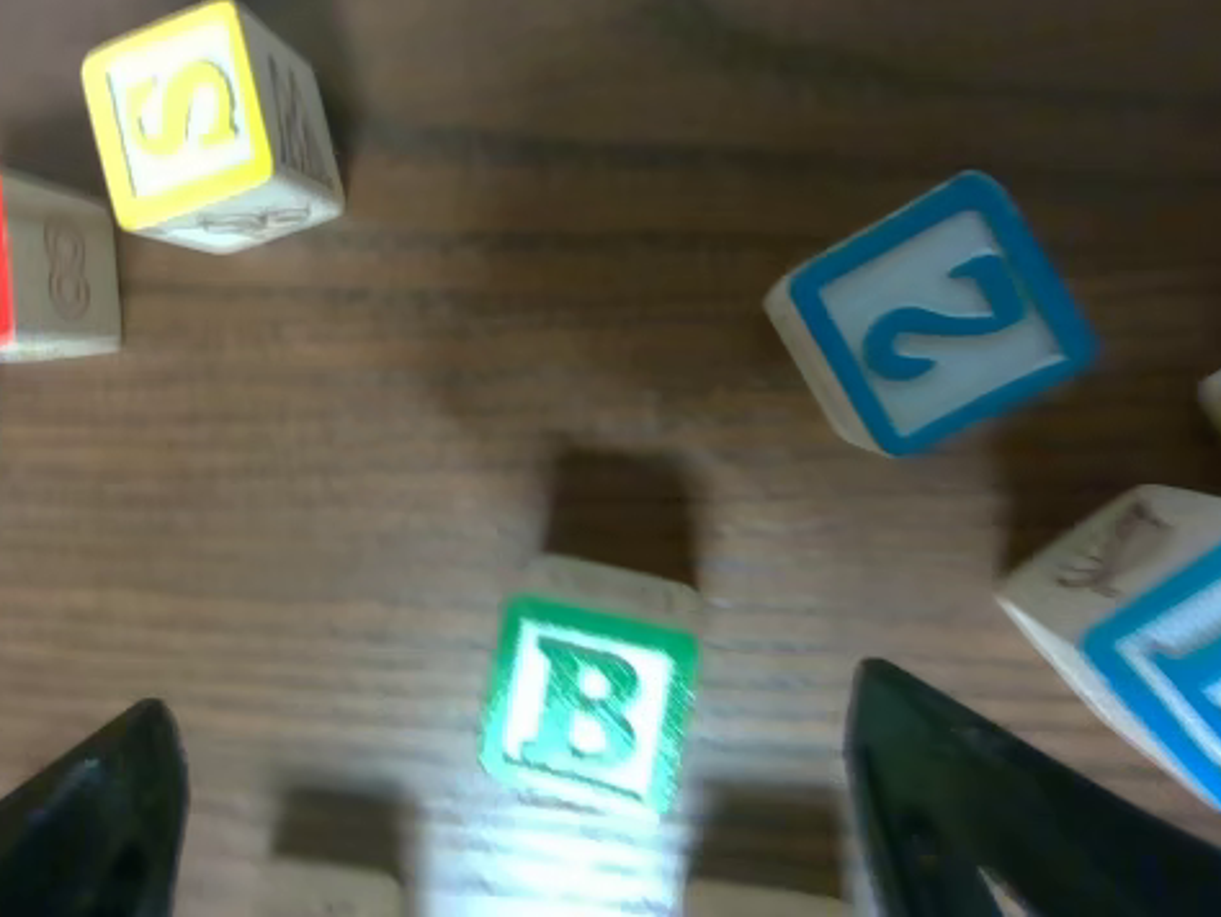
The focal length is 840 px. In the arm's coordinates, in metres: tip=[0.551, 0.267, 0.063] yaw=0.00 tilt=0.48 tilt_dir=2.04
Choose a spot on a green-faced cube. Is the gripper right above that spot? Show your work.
Green-faced cube: pixel (591, 673)
Where the gripper would land: (538, 679)
Gap right in the image ≈ 0.008 m
Gap up in the image ≈ 0.001 m
Image right, in the arm's axes = (cos(yaw), sin(yaw)) = (cos(0.00), sin(0.00)) = (1.000, 0.000)
Image up, in the arm's axes = (-sin(yaw), cos(yaw)) = (0.000, 1.000)
Move = gap right · image right + gap up · image up = 0.008 · (1.000, 0.000) + 0.001 · (0.000, 1.000) = (0.008, 0.001) m
Goal = tip + move = (0.551, 0.267) + (0.008, 0.001) = (0.559, 0.268) m
Length of the move = √(0.008² + 0.001²) = 0.008 m
Lined up (within 0.02 m)? 0.008 < 0.02, so yes
